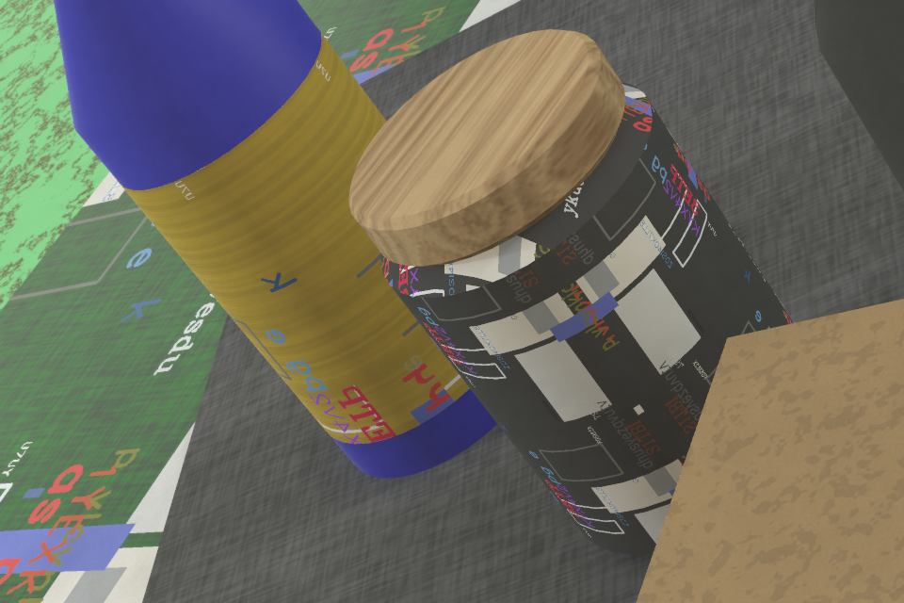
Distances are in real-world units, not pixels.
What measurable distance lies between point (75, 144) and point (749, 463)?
2843 millimetres

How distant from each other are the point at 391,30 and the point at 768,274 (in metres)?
0.336

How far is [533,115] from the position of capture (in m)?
0.451

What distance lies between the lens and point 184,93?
0.525m

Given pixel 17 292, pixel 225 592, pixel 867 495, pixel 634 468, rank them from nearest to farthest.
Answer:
pixel 867 495 → pixel 634 468 → pixel 225 592 → pixel 17 292

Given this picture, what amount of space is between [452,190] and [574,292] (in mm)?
35

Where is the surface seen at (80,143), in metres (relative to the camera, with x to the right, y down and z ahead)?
(-0.572, -0.243, 3.155)

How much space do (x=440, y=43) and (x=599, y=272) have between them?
0.383 meters

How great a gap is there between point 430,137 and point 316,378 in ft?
0.410

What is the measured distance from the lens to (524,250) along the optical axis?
17.57 inches

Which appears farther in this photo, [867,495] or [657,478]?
[657,478]

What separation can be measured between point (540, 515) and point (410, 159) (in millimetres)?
120

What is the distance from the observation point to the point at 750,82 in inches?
25.70

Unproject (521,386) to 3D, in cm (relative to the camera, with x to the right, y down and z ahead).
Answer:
(1.6, 1.9, 46.8)

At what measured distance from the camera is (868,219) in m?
0.559

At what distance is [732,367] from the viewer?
435mm

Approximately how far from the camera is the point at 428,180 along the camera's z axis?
456 millimetres

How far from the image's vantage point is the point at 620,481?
48.0 cm

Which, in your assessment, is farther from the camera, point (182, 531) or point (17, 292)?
point (17, 292)

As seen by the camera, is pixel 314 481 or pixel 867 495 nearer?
pixel 867 495

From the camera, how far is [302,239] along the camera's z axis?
1.801ft

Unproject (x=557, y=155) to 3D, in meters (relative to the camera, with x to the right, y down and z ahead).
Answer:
(0.023, -0.031, 0.441)

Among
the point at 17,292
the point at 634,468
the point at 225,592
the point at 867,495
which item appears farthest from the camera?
the point at 17,292
